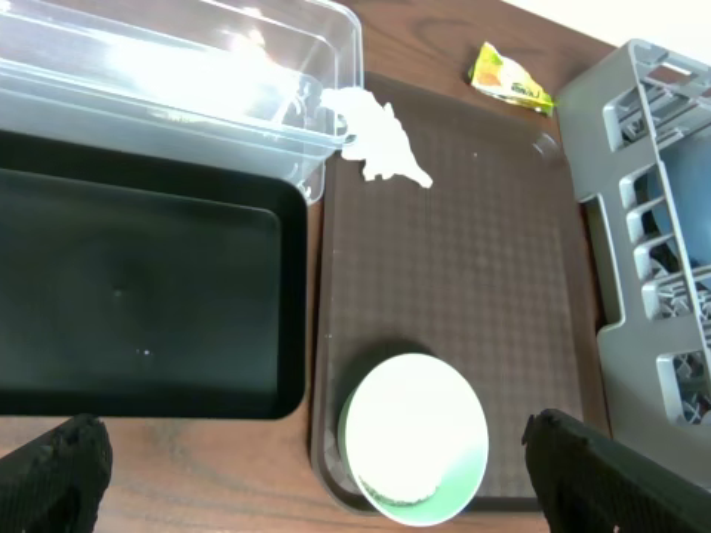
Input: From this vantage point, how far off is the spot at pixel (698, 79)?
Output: 603 millimetres.
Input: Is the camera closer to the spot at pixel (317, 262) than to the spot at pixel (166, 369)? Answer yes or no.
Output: No.
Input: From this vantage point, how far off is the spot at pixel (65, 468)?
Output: 76 millimetres.
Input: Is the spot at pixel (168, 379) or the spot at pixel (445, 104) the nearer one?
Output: The spot at pixel (168, 379).
